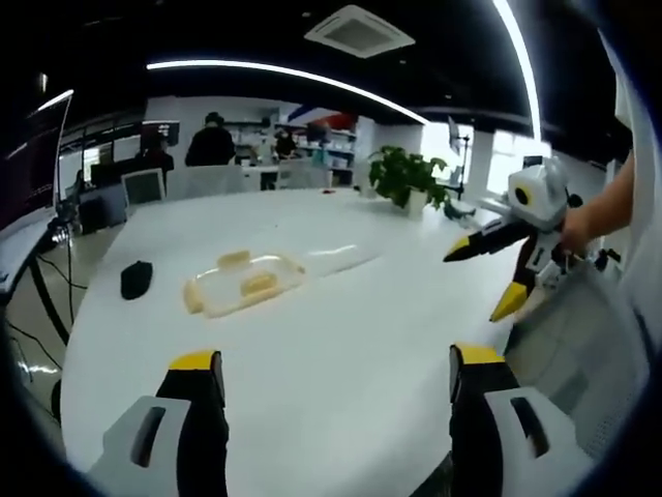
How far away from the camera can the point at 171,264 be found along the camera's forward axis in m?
0.340

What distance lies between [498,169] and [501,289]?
548.8 cm

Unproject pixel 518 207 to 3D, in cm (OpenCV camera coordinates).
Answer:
(22.7, -5.1, 20.1)

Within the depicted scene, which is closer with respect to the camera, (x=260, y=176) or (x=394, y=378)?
(x=394, y=378)

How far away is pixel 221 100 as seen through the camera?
3620mm

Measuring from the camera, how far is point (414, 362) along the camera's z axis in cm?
21.8

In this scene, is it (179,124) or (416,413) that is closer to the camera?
(416,413)

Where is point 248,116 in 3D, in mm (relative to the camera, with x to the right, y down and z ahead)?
(-2045, -3067, 4135)

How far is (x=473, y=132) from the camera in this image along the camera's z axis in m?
4.228

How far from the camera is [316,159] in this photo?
13.191ft

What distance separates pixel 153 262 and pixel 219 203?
52.7 cm

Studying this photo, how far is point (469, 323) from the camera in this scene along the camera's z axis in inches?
11.07

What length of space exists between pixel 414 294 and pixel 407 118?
6.380 metres

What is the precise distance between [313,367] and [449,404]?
15.0 cm

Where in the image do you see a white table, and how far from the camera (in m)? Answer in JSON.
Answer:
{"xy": [342, 343], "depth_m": 0.243}

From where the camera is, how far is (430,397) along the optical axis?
6.79 inches

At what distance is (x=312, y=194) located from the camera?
1122 millimetres

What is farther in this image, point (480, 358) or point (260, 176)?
point (260, 176)
